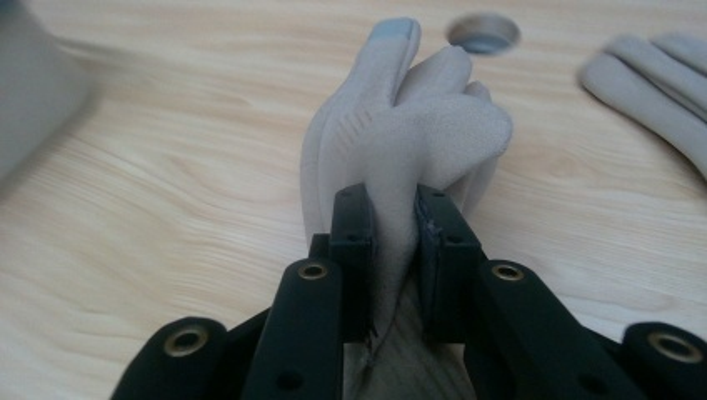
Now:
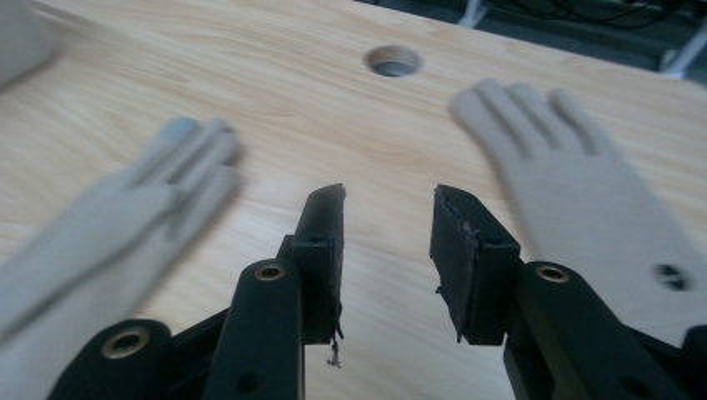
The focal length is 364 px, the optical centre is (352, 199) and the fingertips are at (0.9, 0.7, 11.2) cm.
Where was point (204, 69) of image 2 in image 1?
[261, 83]
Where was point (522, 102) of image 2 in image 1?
[687, 59]
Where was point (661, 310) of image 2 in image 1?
out of view
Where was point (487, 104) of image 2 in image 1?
[636, 69]
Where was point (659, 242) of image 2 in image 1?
out of view
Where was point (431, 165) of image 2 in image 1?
[582, 165]
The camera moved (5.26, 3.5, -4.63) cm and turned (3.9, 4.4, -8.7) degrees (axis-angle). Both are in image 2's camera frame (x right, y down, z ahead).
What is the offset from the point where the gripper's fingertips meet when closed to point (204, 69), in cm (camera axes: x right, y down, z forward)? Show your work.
In image 1: (261, 83)
Lens distortion: small
Corrected for the turn = (261, 83) rotated by (-3.9, -4.4, 8.7) degrees = (250, 93)
Disparity in x = 250 - 204 = 46 px
Pixels from centre = 250 - 352 = -102 px
Depth = (focal length * move right - pixels from centre * move ahead) / disparity = (364 * 5.26 - (-102) * (-4.63)) / 46 = (1914.64 - 472.26) / 46 = 1442.38 / 46 = 31.4 cm
Right of the camera ≈ -12.9 cm
Down from the camera ≈ -11.3 cm
Offset = (right, down, depth) - fingertips = (-12.9, -11.3, 31.4) - (0.9, 0.7, 11.2) = (-13.8, -12.0, 20.2) cm
Would the fingertips close on that exact spot? no
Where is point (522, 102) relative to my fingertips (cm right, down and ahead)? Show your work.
In image 1: (687, 59)
Lens distortion: small
Corrected for the turn = (687, 59) rotated by (-3.9, -4.4, 8.7) degrees = (647, 140)
Disparity in x = 647 - 522 = 125 px
Pixels from centre = 647 - 352 = 295 px
Depth = (focal length * move right - pixels from centre * move ahead) / disparity = (364 * 5.26 - 295 * (-4.63)) / 125 = (1914.64 - (-1365.85)) / 125 = 3280.49 / 125 = 26.2 cm
Right of the camera = (x - centre x) * depth / focal length = (522 - 352) * 26.2 / 364 = 12.2 cm
Down from the camera = (y - centre y) * depth / focal length = (102 - 199) * 26.2 / 364 = -7.0 cm
Offset = (right, down, depth) - fingertips = (12.2, -7.0, 26.2) - (0.9, 0.7, 11.2) = (11.3, -7.7, 15.0) cm
Would the fingertips close on that exact spot? no
